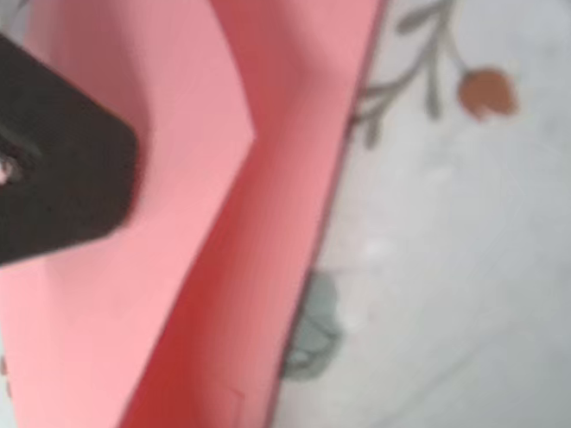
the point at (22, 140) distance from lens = 7 cm.
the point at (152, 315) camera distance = 10 cm.
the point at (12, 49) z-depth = 7 cm.
